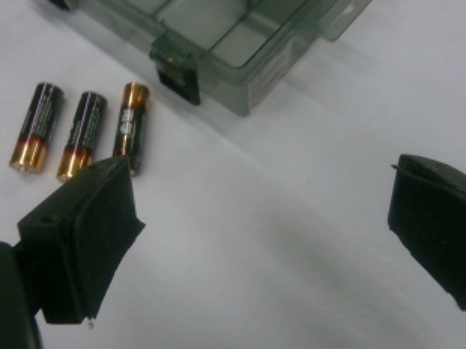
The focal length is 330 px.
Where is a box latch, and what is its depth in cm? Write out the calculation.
Location: (176, 74)
Edge pixels: (150, 47), (197, 85)
Size in the image = √((197 − 150)² + (85 − 47)²) = 60 px
Actual size ≈ 2.8 cm
Depth = focal length × actual size / size in the image = 330 × 2.8 / 60 = 15.4 cm
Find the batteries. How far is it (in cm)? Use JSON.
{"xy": [81, 131], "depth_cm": 16.5}
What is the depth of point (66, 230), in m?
0.07
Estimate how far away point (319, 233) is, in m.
0.15
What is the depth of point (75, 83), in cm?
19.2
